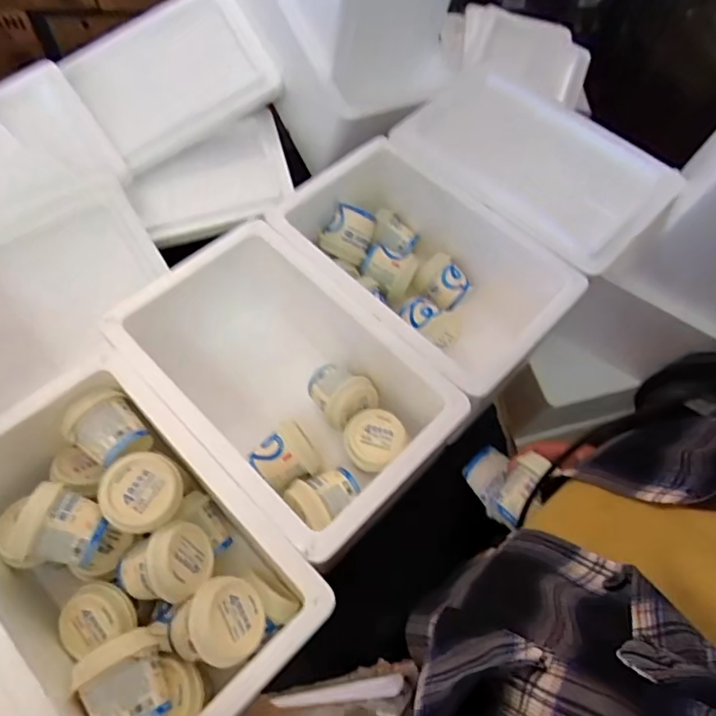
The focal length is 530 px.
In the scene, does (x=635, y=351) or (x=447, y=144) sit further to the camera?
(x=635, y=351)

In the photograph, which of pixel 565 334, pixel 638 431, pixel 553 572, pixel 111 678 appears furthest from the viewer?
pixel 565 334

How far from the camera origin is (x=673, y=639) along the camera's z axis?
200 mm

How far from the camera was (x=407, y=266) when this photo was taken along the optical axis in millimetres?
718

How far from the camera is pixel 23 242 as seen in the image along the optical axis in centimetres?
64.7

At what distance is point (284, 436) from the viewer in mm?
595

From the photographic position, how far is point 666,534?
270 mm

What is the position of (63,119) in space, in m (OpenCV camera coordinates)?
(-0.411, -0.333, 0.744)

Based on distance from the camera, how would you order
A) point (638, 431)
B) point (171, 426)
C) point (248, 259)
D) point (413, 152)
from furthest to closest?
point (413, 152)
point (248, 259)
point (171, 426)
point (638, 431)

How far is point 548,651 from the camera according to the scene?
0.810 ft

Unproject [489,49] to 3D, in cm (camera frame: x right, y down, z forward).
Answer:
(25.0, -58.4, 100.8)

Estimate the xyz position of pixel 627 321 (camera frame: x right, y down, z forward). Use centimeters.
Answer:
(41.8, -5.7, 82.5)

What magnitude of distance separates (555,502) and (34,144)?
2.551 feet

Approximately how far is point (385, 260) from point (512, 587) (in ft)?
1.61

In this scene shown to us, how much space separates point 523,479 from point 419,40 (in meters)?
0.66

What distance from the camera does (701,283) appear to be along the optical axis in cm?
65.1

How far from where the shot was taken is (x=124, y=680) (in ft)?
1.39

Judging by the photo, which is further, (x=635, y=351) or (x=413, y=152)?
(x=635, y=351)

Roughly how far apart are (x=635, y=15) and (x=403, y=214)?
91.3 centimetres

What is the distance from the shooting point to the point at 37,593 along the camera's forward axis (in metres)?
0.52

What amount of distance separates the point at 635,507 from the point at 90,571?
0.48 meters

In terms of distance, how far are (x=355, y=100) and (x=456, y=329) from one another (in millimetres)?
394

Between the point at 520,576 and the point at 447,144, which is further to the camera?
the point at 447,144
